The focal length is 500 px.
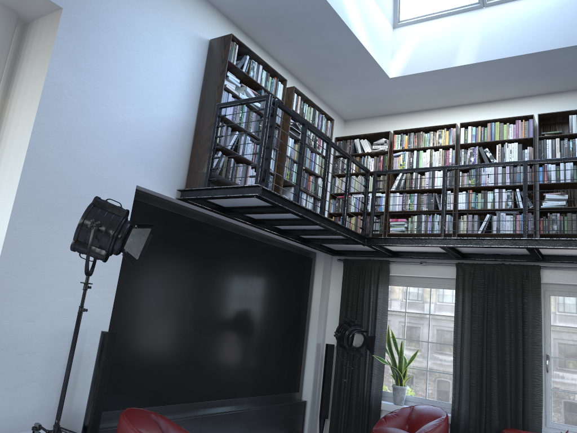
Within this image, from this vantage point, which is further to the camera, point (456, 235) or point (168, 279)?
point (456, 235)

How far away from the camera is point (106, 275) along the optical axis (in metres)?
3.99

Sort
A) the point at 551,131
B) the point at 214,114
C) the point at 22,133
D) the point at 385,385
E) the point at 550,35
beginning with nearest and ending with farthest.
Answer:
the point at 22,133
the point at 214,114
the point at 550,35
the point at 551,131
the point at 385,385

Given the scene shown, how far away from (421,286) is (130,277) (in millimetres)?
3831

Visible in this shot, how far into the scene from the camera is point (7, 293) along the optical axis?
3.33m

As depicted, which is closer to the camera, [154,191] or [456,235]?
[154,191]

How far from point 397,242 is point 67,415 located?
3710mm

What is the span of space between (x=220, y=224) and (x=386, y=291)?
254 cm

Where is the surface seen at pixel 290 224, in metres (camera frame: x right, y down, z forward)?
(0.02, 0.29, 5.28)

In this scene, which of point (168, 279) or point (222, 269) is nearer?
point (168, 279)

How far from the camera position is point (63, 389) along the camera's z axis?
3.00 metres

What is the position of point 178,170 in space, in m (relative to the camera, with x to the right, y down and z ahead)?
(-1.04, -0.24, 4.69)

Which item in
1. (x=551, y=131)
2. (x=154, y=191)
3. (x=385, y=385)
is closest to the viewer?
(x=154, y=191)

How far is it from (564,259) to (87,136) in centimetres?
508

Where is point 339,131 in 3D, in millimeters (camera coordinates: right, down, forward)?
(769, -985, 7526)

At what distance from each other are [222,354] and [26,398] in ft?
7.17

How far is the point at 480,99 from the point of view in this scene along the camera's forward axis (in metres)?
6.53

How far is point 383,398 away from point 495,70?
4.27 metres

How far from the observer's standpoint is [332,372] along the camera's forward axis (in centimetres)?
658

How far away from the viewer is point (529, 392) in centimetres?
535

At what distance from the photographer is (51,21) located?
12.5 feet

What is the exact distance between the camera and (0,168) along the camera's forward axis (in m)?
3.62

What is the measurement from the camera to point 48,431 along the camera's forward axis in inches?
117
